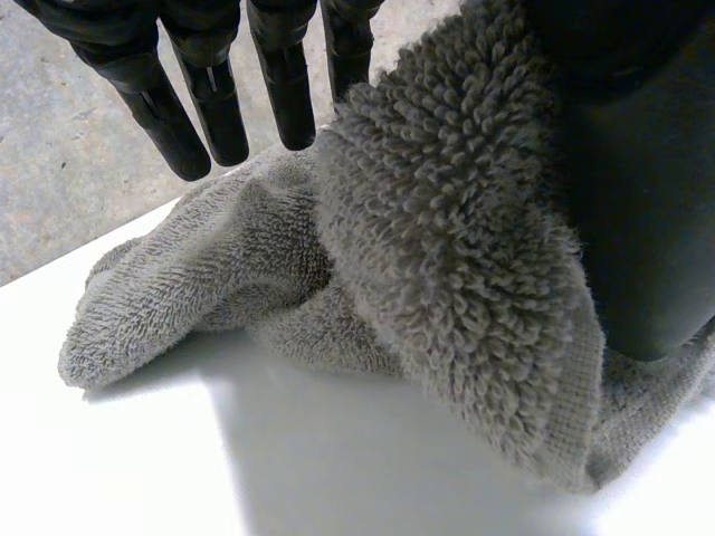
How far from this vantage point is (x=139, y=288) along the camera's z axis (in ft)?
0.59

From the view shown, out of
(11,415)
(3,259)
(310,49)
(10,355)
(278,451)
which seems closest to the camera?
(278,451)

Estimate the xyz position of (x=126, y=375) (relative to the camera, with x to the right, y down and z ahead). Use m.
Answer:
(-0.109, 0.049, 0.204)

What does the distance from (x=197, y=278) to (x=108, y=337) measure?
0.05 metres

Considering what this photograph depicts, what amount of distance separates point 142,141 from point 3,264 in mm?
235

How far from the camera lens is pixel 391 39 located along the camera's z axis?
0.72m

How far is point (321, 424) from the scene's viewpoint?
0.14m

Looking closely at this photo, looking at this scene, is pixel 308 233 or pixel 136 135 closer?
pixel 308 233

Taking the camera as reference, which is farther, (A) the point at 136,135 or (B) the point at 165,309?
(A) the point at 136,135

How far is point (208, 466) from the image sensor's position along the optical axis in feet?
0.48

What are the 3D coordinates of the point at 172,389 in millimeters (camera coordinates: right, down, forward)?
(-80, 50, 187)

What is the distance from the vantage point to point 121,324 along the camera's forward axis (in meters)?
0.18

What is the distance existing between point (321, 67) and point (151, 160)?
0.949ft

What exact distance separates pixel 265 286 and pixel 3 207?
1.829 ft

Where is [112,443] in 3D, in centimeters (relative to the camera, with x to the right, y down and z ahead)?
(-9.8, 6.9, 17.3)

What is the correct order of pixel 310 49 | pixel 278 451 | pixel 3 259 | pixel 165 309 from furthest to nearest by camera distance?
pixel 310 49 → pixel 3 259 → pixel 165 309 → pixel 278 451

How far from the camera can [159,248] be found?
193mm

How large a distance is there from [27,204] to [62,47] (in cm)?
19.8

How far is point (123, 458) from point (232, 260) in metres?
0.09

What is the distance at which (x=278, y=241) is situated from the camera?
6.20 inches

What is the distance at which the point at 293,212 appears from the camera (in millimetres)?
155

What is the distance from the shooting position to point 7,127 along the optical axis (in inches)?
20.53

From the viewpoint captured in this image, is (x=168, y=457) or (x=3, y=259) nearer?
(x=168, y=457)
